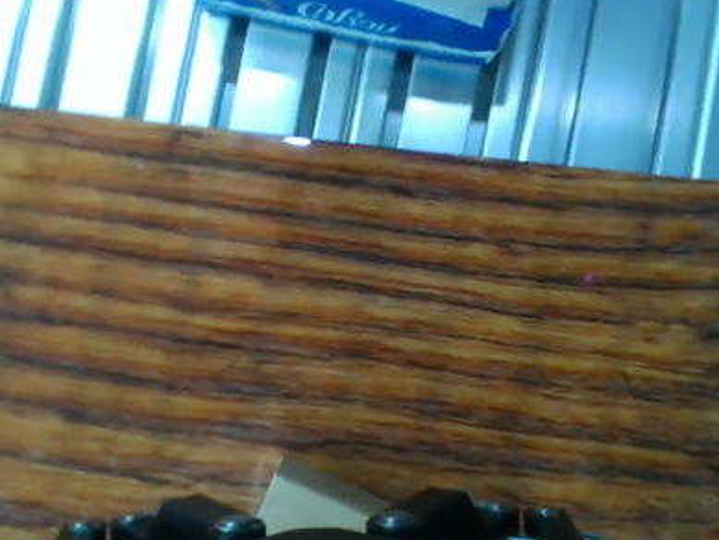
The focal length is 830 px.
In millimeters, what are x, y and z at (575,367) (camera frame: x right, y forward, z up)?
(99, 387, -45)

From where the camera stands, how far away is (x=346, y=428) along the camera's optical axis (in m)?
0.38

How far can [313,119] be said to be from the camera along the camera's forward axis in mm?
394

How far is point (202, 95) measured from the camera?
39.3 cm

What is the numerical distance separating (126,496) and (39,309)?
0.309ft

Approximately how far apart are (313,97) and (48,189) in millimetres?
131

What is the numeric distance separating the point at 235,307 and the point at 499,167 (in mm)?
140

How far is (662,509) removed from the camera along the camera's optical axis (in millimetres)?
384

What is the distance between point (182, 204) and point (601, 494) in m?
0.23

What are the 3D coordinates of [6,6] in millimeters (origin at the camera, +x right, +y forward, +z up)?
(-168, 393, 125)

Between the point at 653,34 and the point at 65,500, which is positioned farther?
the point at 653,34

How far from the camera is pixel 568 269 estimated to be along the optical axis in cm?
39.0

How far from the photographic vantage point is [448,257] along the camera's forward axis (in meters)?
0.39

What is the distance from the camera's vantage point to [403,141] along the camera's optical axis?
394mm

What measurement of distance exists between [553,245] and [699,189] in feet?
0.24

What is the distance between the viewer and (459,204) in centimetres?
39.1

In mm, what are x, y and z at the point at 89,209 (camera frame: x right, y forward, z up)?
(-126, 385, 28)

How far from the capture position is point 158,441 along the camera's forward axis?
0.38 m

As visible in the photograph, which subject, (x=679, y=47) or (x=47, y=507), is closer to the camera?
(x=47, y=507)

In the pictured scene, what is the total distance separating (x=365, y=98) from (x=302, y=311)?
105mm
